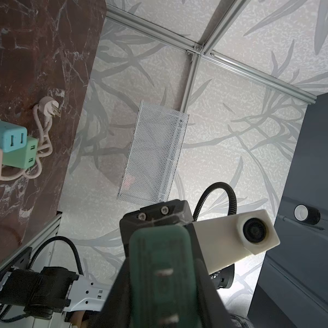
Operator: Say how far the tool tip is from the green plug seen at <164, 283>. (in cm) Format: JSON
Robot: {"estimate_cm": 2.2}
